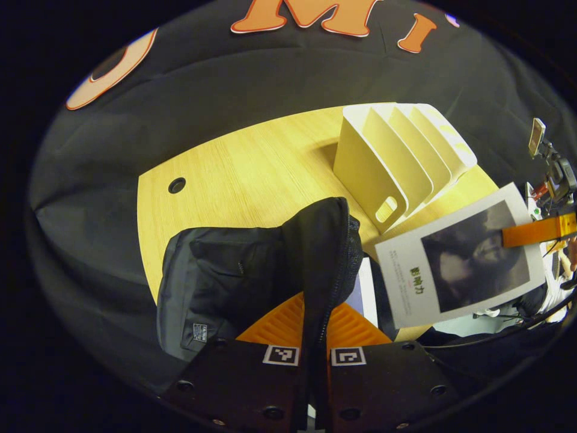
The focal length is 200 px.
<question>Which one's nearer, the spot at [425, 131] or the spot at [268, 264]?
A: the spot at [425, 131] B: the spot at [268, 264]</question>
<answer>B</answer>
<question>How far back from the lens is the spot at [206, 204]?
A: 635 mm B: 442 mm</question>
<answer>B</answer>
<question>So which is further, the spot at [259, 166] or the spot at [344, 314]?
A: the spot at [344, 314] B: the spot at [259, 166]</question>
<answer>B</answer>
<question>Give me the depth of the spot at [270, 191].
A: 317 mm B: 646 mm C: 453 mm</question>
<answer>C</answer>
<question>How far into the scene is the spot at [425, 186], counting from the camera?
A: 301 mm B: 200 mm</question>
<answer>A</answer>
